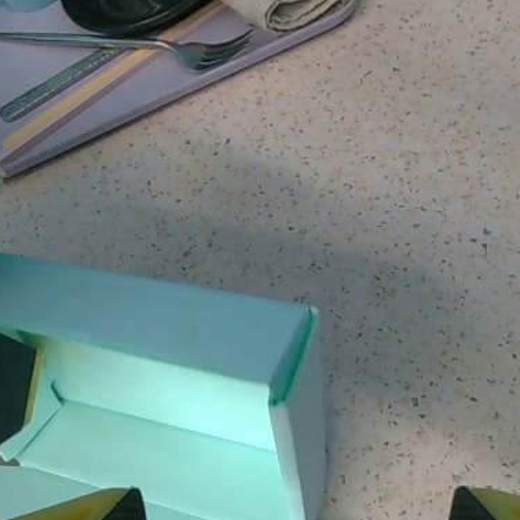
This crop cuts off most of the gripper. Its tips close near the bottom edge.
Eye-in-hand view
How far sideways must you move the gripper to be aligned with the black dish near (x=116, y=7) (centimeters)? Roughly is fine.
left: 13 centimeters
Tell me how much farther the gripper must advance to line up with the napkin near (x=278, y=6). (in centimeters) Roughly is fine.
about 33 centimeters
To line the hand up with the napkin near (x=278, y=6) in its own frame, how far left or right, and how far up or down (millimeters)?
left: 11 millimeters, then up: 99 millimeters
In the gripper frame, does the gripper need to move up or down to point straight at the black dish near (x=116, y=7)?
up
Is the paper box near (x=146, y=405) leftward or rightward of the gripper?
left
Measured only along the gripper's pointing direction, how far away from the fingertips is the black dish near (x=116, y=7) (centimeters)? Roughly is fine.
about 37 centimeters
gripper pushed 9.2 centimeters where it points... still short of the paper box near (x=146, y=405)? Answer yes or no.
yes
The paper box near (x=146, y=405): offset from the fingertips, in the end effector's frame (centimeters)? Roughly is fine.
left: 7 centimeters, then down: 8 centimeters, then forward: 15 centimeters
